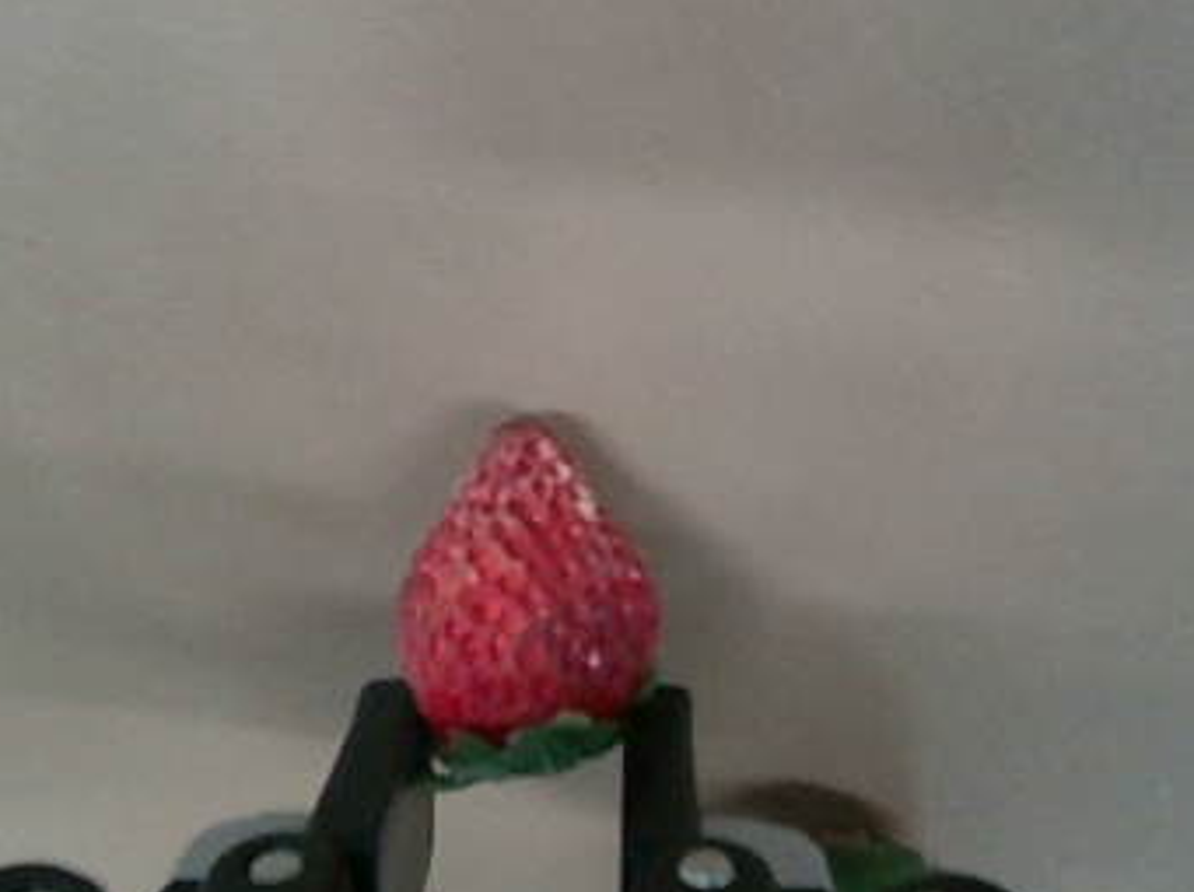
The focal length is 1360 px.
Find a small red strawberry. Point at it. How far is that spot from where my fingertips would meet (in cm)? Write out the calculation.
Where the fingertips would meet: pixel (532, 767), depth ≈ 16.4 cm
Small red strawberry: pixel (530, 603), depth ≈ 14.5 cm
Ahead = object depth − fingertip depth = 14.5 − 16.4 = -1.9 cm
Right of the fingertips ≈ 0.1 cm
Down from the fingertips ≈ -2.5 cm
Straight-line distance = √(ahead² + right² + down²) = √((-1.9)² + 0.1² + (-2.5)²) = 3.1 cm
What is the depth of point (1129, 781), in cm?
17.1
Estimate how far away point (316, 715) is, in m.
0.177
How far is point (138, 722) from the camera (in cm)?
18.0
